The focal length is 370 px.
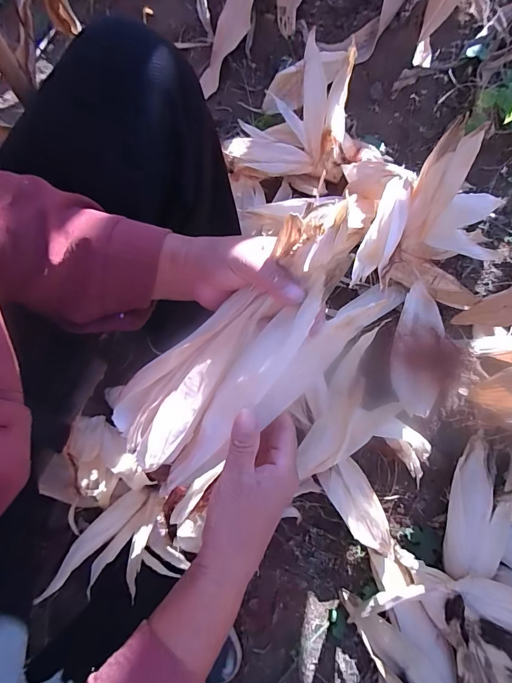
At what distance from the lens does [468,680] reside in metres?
0.492

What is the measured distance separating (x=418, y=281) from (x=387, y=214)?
0.129 m

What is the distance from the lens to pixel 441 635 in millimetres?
561

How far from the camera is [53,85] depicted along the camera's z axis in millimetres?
343

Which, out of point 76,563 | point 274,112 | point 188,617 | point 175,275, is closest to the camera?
point 188,617

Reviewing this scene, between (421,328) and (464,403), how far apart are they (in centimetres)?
15.3

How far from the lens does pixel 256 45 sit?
0.842m

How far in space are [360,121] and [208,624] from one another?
3.156 feet

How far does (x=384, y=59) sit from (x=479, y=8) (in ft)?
0.651

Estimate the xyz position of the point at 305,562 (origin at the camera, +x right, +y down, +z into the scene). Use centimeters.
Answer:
(8.7, 37.9, 62.7)

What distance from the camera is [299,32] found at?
793 mm

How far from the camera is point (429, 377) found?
0.595 metres

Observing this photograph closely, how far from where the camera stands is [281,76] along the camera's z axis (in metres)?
0.788

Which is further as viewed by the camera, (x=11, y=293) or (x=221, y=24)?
(x=221, y=24)

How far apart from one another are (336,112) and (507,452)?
0.660m

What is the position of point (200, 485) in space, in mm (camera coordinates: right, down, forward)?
(-86, 230, 589)

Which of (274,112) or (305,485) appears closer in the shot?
(305,485)

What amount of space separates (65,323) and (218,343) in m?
0.156

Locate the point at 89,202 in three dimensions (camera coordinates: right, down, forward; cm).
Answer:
(-14.5, -12.2, 32.9)

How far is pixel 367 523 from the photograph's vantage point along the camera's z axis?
616mm

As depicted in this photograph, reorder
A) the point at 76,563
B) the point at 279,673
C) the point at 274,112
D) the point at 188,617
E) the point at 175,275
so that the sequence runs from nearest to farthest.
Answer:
the point at 188,617 < the point at 175,275 < the point at 76,563 < the point at 279,673 < the point at 274,112

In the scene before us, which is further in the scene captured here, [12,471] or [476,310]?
[476,310]

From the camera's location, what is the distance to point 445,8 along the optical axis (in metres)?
0.754
